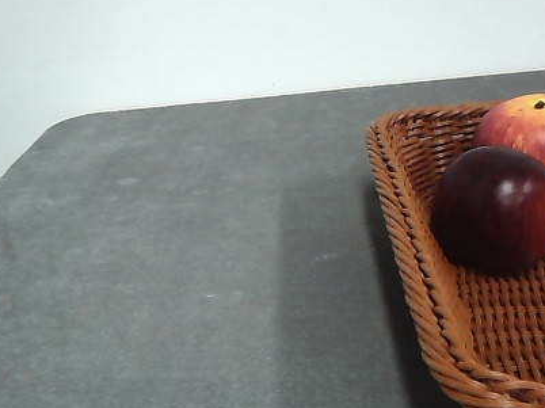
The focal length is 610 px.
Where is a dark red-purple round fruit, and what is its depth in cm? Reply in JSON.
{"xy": [496, 212], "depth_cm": 31.4}
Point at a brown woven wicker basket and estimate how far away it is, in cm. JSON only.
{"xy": [529, 350], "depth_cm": 28.9}
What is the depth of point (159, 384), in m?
0.318
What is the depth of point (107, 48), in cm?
69.7
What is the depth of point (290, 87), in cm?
70.3
